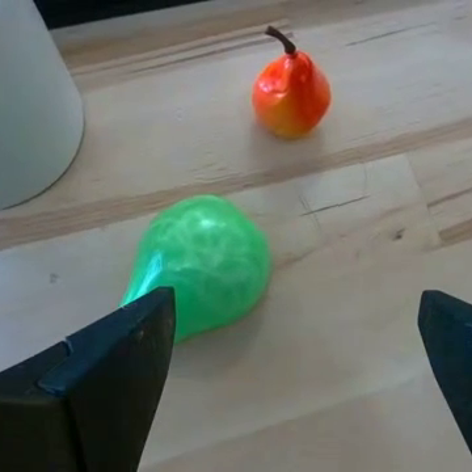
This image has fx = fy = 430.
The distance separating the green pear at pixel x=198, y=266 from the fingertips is 4.8 centimetres.
